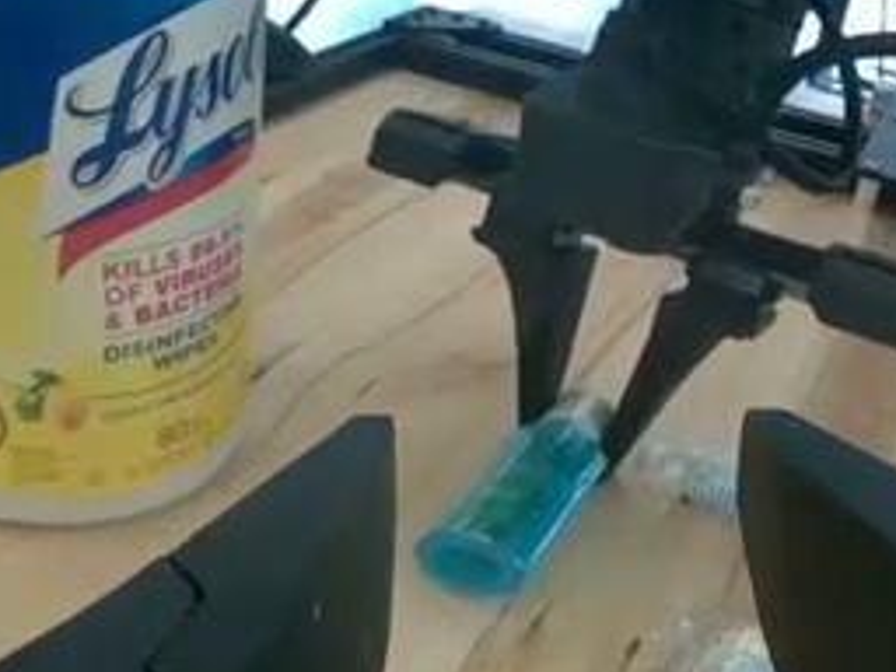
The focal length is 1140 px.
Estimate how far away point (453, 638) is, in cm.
30.9
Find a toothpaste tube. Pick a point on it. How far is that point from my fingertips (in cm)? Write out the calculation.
Where the fingertips would meet: pixel (581, 457), depth ≈ 11.0 cm
Toothpaste tube: pixel (516, 498), depth ≈ 33.5 cm
Ahead = object depth − fingertip depth = 33.5 − 11.0 = 22.5 cm
Right of the fingertips ≈ 0.2 cm
Down from the fingertips ≈ 5.2 cm
Total distance = √(ahead² + right² + down²) = √(22.5² + 0.2² + 5.2²) = 23.1 cm
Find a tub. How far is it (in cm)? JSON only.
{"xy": [61, 145], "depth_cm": 27.1}
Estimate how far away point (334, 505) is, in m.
0.082
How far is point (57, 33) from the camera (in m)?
0.260
